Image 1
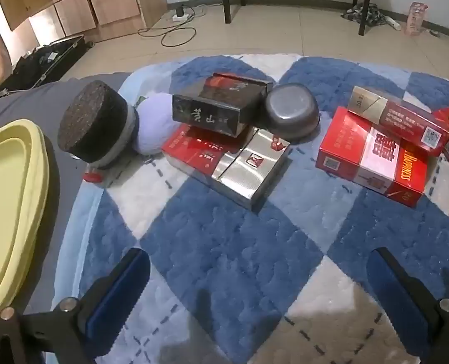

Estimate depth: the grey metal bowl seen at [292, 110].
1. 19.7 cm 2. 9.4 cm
1. 19.7 cm
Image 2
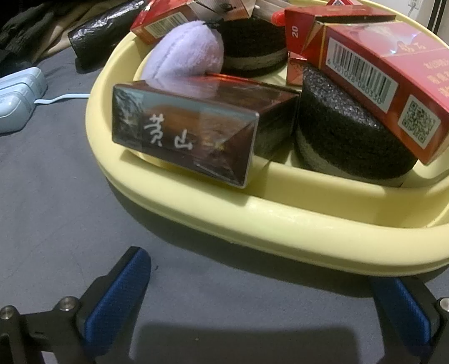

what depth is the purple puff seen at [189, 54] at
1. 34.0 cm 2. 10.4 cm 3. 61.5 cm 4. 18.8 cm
2. 10.4 cm
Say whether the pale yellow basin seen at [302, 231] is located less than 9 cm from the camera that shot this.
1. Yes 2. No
1. Yes
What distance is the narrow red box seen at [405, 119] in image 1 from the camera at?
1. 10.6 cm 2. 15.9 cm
2. 15.9 cm
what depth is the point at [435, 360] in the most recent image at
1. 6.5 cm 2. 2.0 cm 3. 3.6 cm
3. 3.6 cm
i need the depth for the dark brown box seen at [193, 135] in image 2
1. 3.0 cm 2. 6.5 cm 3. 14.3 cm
2. 6.5 cm
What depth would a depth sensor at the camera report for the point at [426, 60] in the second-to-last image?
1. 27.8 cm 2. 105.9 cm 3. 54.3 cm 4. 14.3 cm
2. 105.9 cm
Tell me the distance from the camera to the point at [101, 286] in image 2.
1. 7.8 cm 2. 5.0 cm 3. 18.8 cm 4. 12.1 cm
1. 7.8 cm
